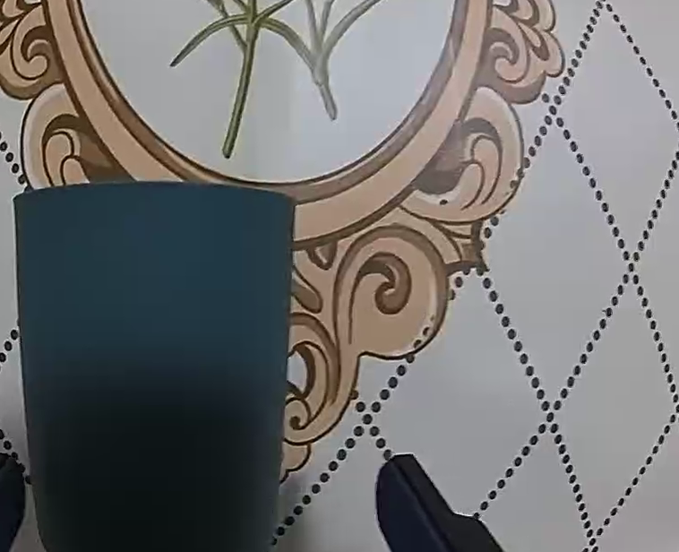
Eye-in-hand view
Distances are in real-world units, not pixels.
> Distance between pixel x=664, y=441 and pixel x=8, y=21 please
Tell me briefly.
The distance separating pixel x=664, y=441 and pixel x=8, y=21 is roughly 294 mm.
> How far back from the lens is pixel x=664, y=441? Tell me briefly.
The z-distance from the camera to pixel x=664, y=441 is 190 mm.
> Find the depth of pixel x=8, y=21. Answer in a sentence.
Seen from the camera, pixel x=8, y=21 lies at a depth of 156 mm.
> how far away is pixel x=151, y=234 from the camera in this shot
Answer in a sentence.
The distance from the camera to pixel x=151, y=234 comes out to 99 mm.
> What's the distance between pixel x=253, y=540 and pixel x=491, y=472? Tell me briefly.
Pixel x=253, y=540 and pixel x=491, y=472 sit about 94 mm from each other.
